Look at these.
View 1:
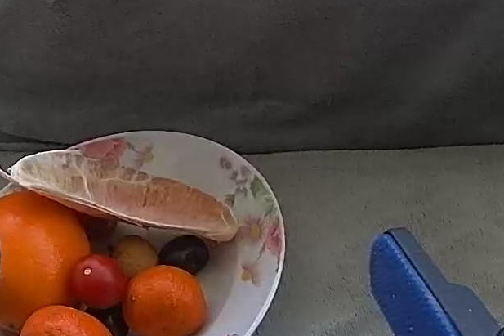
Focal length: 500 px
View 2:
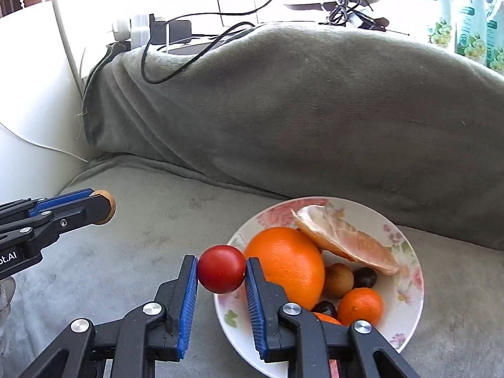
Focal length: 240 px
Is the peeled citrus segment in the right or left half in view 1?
left
